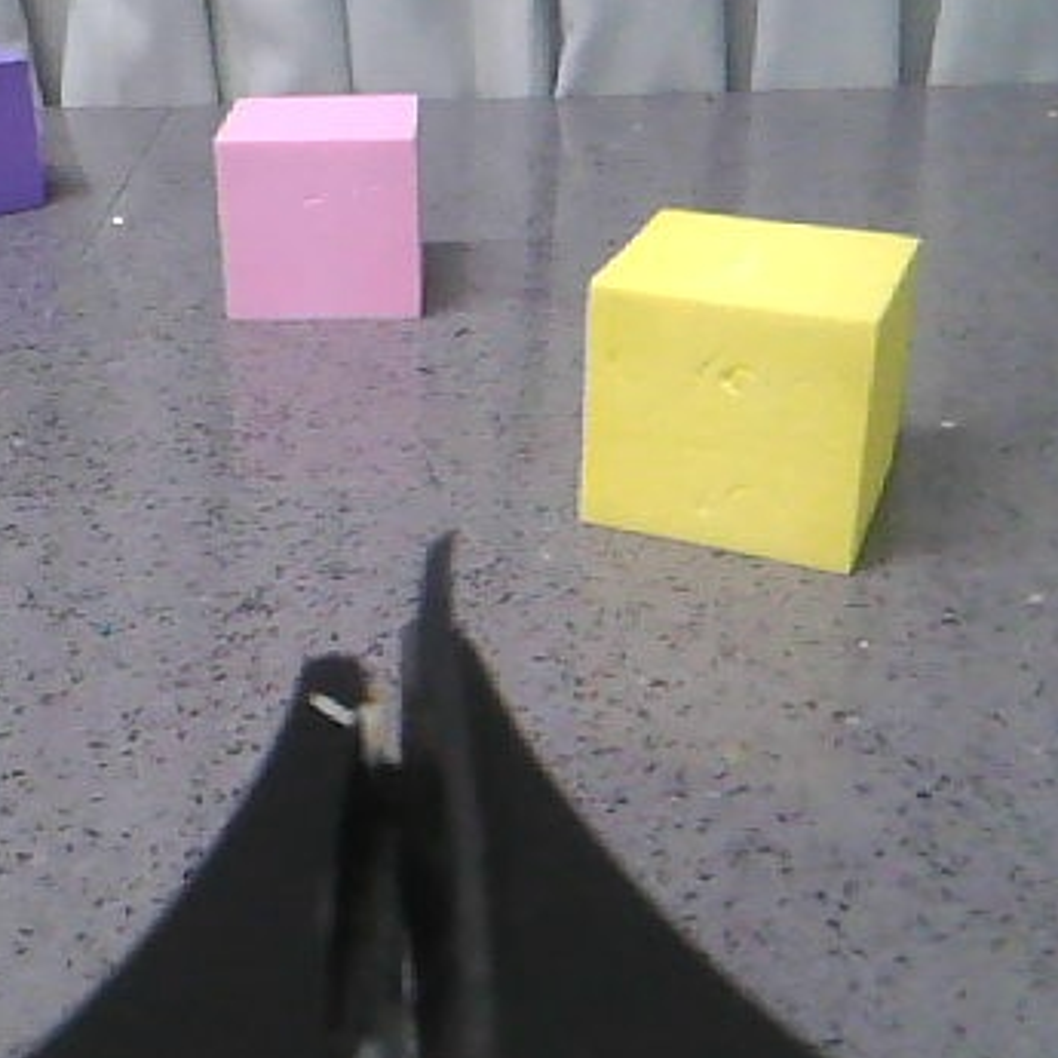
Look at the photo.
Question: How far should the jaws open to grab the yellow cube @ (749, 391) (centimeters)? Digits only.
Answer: 7.1

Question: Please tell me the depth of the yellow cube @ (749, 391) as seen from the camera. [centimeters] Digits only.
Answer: 32.4

